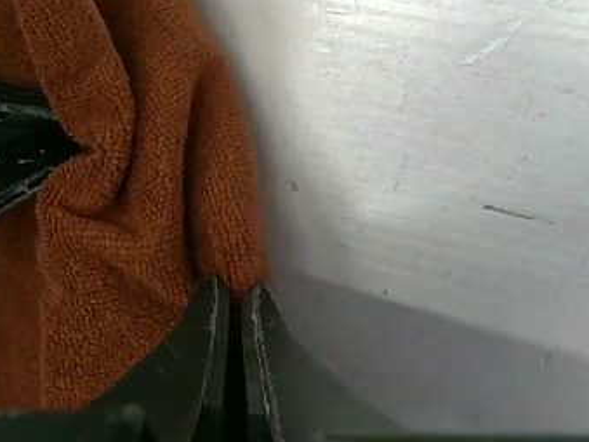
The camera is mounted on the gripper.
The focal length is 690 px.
(1) distance from camera to the spot at pixel (544, 33)? Reply in plain English.
Solution: Roughly 129 millimeters.
(2) Say how far the spot at pixel (509, 352) is from the spot at pixel (346, 345). Reply in plain English.
Solution: That's roughly 36 millimeters.
(3) Taking depth into account, what's the distance between the spot at pixel (419, 80) and the spot at pixel (89, 291)? Reply in plain English.
Solution: I get 81 millimeters.
(4) For this image, determine the depth of the spot at pixel (367, 235). Reply in plain English.
Solution: The camera is 151 millimeters from the spot at pixel (367, 235).
